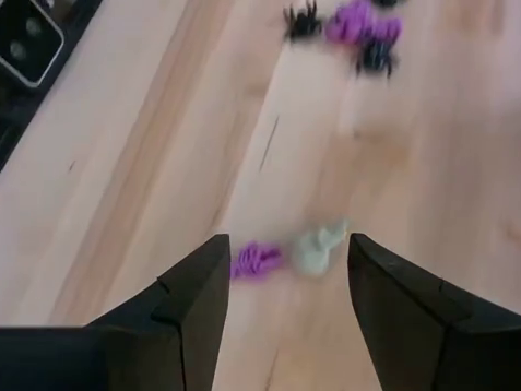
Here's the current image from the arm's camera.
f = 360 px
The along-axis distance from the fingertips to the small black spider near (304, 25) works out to 16 cm.
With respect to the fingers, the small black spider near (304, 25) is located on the right.
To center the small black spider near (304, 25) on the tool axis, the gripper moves 2 cm to the right and 8 cm up.
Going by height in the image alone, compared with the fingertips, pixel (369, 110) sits higher.
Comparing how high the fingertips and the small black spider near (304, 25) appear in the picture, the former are lower.
